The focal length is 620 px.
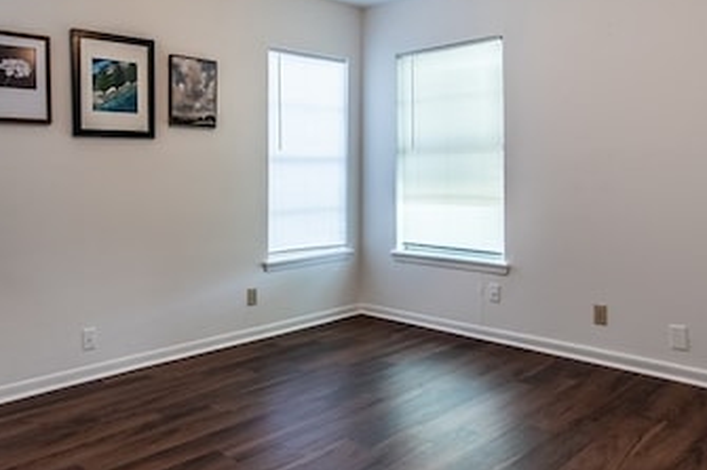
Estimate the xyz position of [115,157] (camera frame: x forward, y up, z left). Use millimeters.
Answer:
(3594, 469, 1417)

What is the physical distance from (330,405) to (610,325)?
1.82 metres

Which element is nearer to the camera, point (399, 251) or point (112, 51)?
point (112, 51)

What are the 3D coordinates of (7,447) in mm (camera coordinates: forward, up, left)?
(2727, -919, 1512)

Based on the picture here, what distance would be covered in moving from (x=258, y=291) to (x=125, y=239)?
1.10 m

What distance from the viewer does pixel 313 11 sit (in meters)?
4.61

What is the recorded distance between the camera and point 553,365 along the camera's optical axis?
12.9ft

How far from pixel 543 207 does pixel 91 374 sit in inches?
116

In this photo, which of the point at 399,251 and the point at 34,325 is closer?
the point at 34,325

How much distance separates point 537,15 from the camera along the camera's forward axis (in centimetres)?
399

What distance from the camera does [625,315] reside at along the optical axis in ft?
12.6

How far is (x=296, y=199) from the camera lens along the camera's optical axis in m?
4.68

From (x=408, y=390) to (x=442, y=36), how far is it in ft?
8.29

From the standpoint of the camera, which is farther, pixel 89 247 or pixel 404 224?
pixel 404 224

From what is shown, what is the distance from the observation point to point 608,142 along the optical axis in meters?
3.80

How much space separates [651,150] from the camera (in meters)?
3.64

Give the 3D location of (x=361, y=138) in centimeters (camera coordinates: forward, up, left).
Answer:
(510, 81, -6)

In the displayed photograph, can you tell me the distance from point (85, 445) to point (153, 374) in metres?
0.94

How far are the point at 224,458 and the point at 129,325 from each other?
140cm

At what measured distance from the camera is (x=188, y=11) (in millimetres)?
3850

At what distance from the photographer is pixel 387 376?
3711mm
